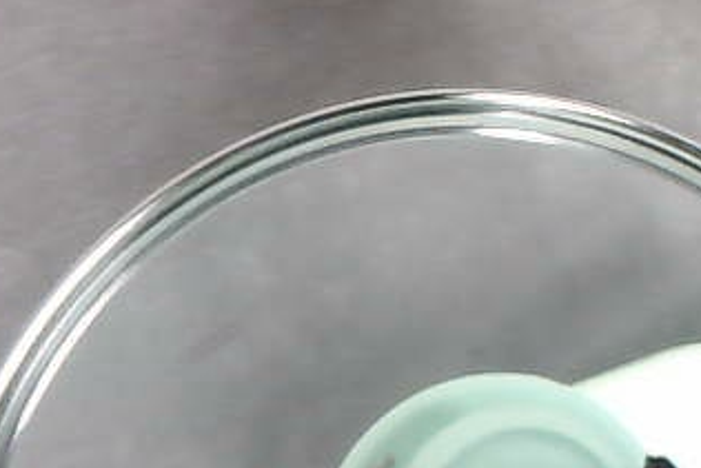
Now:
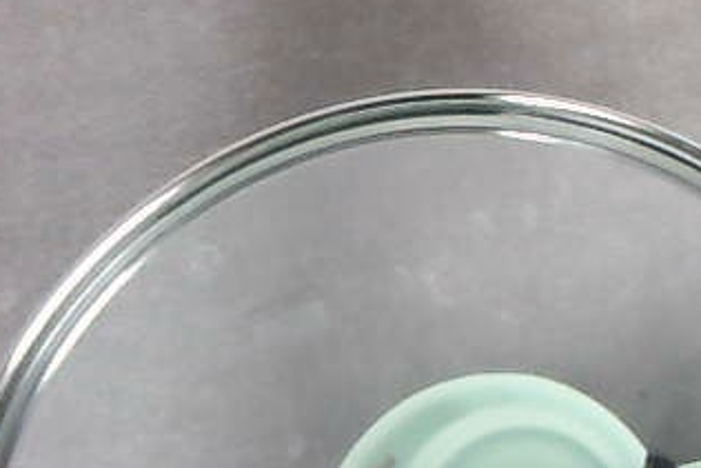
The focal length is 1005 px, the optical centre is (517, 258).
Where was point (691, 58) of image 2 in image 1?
[500, 3]
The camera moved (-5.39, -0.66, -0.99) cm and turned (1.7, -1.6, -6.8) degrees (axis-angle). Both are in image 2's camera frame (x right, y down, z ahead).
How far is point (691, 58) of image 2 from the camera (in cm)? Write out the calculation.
In image 1: (500, 3)
Lens distortion: small
Without the rotation = (500, 3) rotated by (-1.7, 1.6, 6.8) degrees = (556, 36)
Parallax in x = 556 - 691 = -135 px
Pixels from centre = 556 - 517 = 39 px
Depth = (focal length · move right - pixels from centre · move ahead) / parallax = (1005 · (-5.39) - 39 · (-0.99)) / (-135) = (-5416.95 - (-38.61)) / (-135) = -5378.34 / (-135) = 39.8 cm
